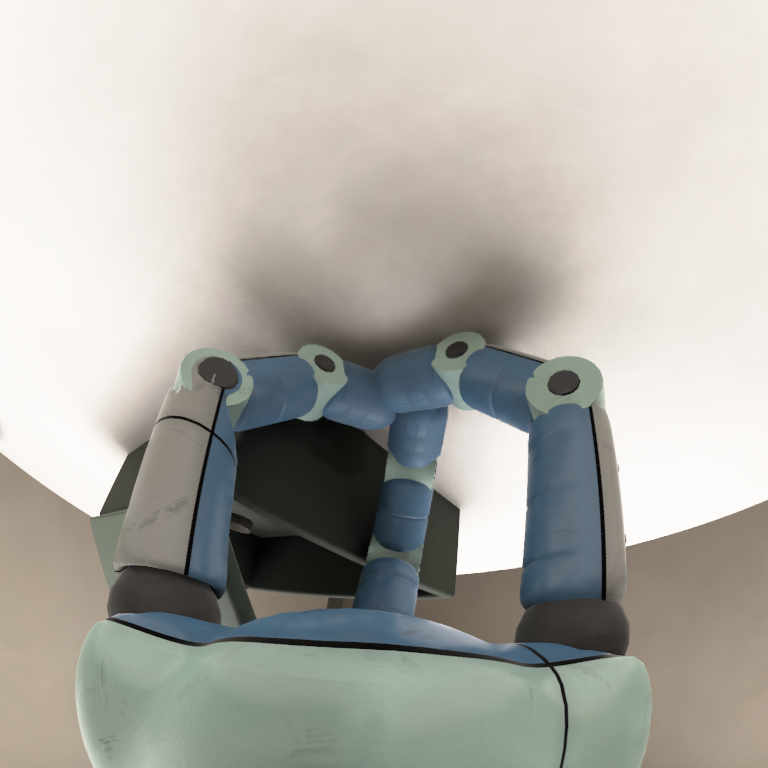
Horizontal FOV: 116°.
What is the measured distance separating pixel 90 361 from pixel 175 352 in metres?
0.064

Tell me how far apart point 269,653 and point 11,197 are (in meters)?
0.168

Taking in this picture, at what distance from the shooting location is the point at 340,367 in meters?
0.109

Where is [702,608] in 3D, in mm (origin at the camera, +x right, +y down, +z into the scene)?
(1211, 854, 895)

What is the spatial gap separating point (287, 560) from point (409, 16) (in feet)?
0.936

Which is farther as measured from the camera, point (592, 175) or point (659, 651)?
point (659, 651)

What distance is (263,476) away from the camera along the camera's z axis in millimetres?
104

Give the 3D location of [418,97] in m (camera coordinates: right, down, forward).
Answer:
(0.007, -0.058, 0.062)

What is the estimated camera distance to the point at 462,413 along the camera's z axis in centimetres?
13.4

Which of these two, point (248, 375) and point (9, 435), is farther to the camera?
point (9, 435)

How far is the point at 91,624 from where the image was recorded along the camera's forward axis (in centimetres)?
80.1

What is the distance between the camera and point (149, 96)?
61 mm

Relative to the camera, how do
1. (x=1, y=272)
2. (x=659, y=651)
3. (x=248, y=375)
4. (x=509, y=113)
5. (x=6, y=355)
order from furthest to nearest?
(x=659, y=651), (x=6, y=355), (x=1, y=272), (x=248, y=375), (x=509, y=113)

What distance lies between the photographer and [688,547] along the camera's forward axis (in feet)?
3.558

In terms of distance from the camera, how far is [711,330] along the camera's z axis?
8.7cm

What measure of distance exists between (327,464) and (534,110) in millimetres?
119

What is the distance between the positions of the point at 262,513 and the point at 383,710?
0.298 ft

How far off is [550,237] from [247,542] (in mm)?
286

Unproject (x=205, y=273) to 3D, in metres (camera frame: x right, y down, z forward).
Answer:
(-0.054, -0.033, 0.102)

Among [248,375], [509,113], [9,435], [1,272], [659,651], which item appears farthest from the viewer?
[659,651]

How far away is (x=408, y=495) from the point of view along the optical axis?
119 millimetres

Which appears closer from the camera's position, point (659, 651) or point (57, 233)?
point (57, 233)

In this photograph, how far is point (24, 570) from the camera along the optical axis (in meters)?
0.693
